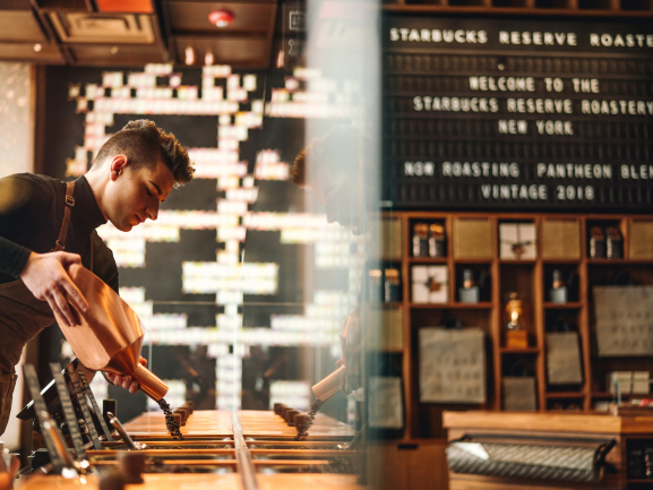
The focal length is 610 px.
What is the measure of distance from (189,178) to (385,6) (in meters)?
1.05

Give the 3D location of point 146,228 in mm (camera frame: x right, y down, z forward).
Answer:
(-1101, -104, 3726)

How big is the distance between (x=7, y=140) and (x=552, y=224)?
3.24 metres

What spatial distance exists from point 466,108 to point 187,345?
2.04 m

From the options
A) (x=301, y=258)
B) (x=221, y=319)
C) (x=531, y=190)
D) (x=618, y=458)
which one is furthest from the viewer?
(x=221, y=319)

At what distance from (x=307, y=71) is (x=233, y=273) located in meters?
3.07

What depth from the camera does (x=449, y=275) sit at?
3.32 m

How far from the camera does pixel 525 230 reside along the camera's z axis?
11.0 ft

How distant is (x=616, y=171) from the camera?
3034 millimetres

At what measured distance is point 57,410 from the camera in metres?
0.86

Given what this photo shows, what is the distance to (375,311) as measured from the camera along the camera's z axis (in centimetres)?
41

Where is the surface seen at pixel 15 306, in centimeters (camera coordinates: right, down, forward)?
(-63, 12, 122)

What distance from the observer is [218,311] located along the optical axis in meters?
3.65

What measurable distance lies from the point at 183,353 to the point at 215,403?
531mm

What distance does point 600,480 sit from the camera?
6.78ft

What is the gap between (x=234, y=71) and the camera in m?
3.96

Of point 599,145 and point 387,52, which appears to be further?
point 599,145

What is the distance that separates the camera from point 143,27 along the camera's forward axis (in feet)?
11.0

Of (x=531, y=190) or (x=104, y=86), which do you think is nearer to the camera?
(x=531, y=190)

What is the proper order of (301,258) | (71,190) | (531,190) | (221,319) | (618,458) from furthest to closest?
(221,319) → (531,190) → (618,458) → (71,190) → (301,258)

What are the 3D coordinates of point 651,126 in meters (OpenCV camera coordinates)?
(1.60, -0.59, 3.07)

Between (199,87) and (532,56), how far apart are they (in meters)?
2.01
